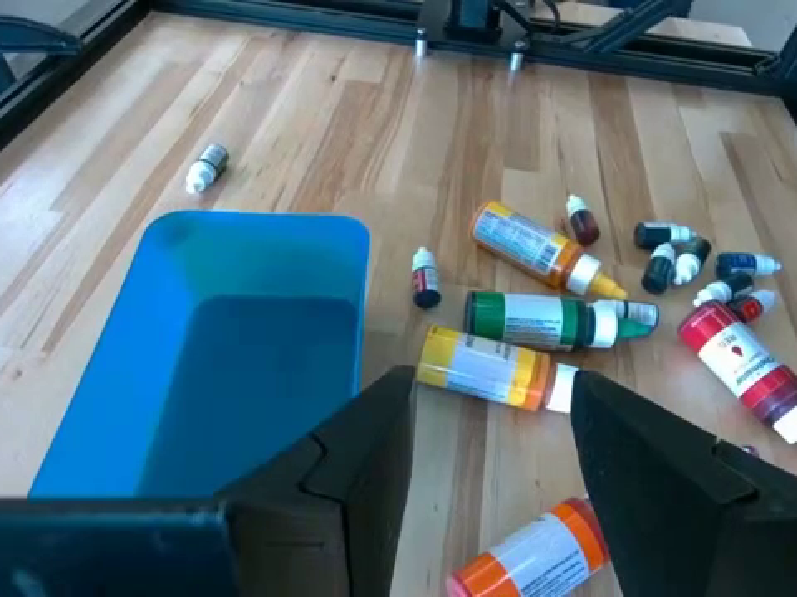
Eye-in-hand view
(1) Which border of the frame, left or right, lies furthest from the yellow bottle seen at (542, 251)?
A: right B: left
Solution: B: left
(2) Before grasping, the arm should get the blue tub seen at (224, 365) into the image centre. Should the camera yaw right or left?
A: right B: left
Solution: B: left
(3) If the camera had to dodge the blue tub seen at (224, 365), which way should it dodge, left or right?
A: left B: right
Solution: B: right
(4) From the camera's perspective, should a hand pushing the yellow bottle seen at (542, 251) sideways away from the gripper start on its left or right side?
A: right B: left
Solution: B: left
